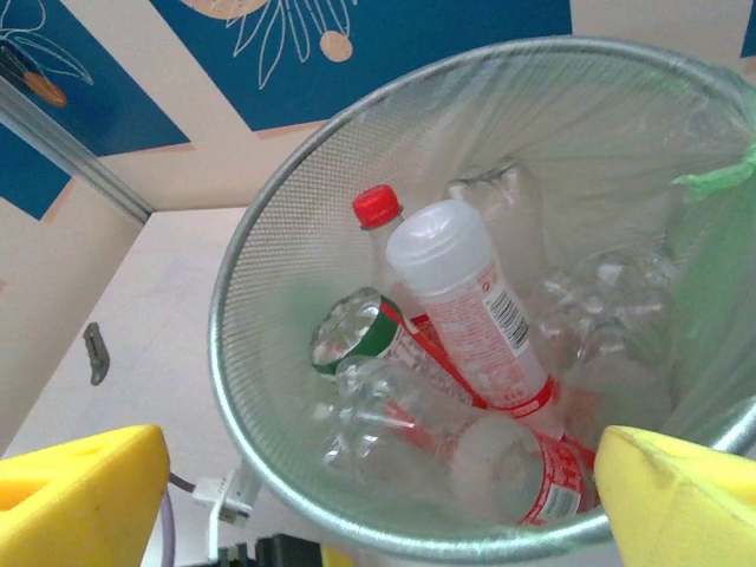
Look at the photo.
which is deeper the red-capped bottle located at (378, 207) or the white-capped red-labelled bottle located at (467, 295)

the red-capped bottle

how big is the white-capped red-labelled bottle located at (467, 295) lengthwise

145 millimetres

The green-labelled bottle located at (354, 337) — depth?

263 millimetres

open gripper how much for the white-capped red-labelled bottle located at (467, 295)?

49 millimetres

